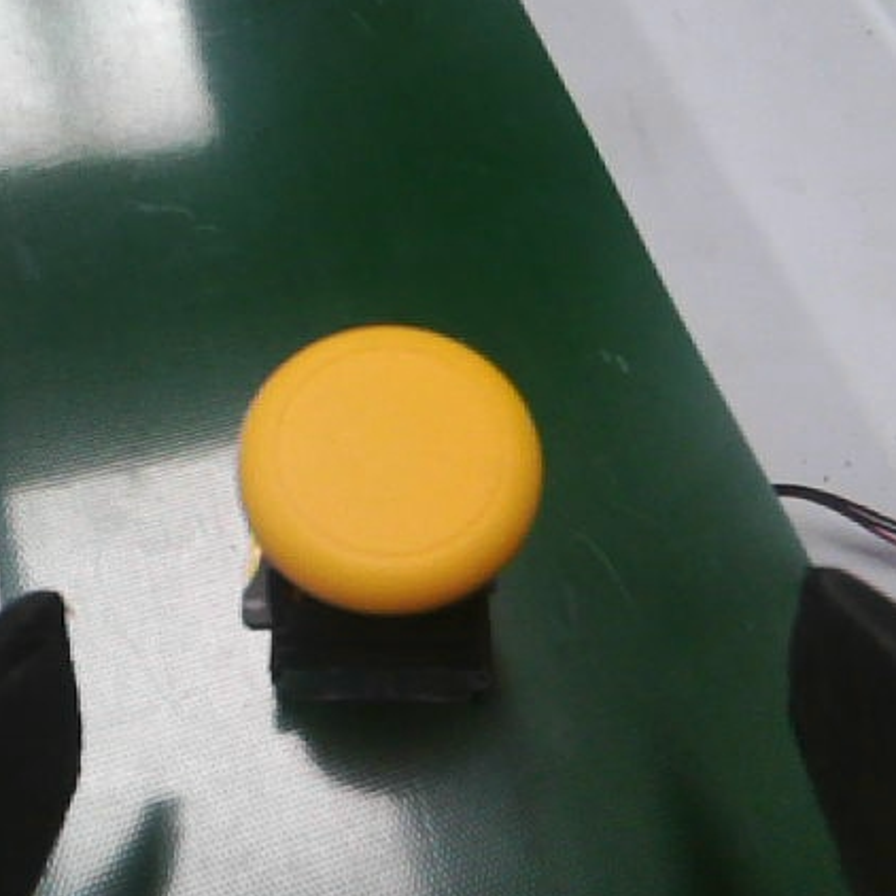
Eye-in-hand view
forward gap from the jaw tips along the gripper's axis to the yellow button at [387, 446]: 0.014 m
